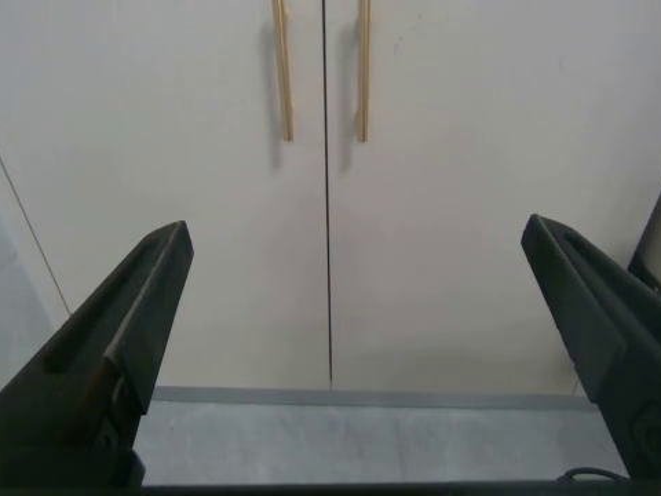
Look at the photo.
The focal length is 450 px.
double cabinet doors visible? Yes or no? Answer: yes
